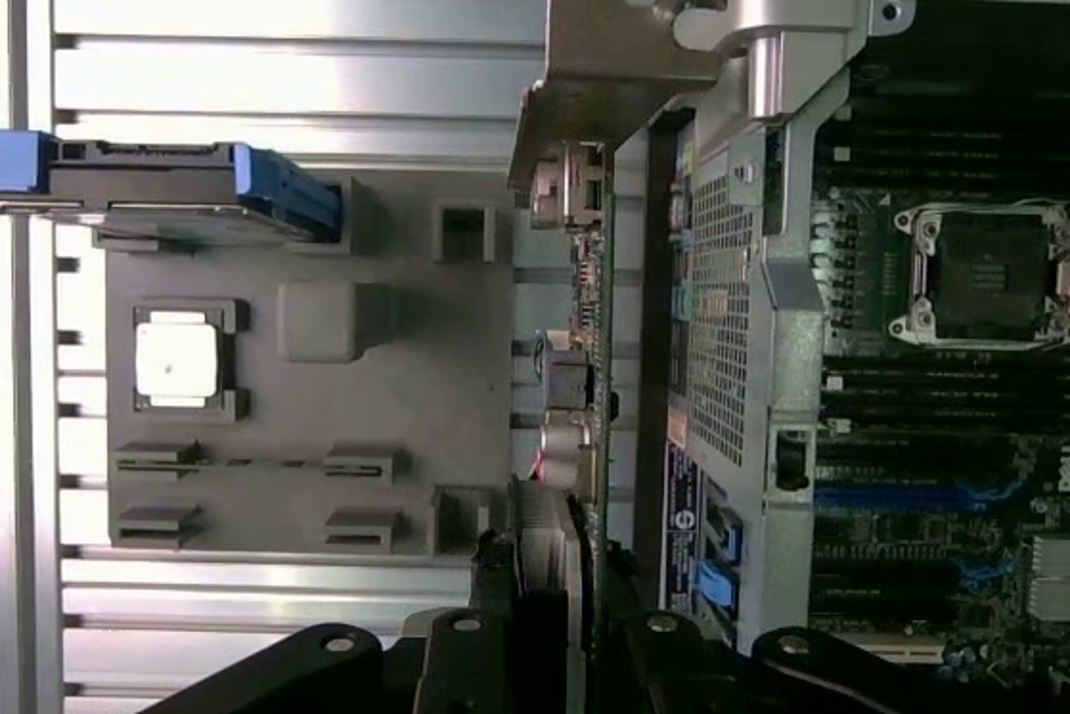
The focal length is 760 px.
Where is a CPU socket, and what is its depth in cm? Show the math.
Pixel: (990, 263)
Edges: (912, 276), (1069, 276)
Apparent size = 1069 − 912 = 157 px
Actual size ≈ 8.1 cm
Depth = focal length × actual size / apparent size = 760 × 8.1 / 157 = 39.2 cm
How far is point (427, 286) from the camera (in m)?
0.41
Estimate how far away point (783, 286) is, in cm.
24.8
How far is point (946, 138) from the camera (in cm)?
38.5
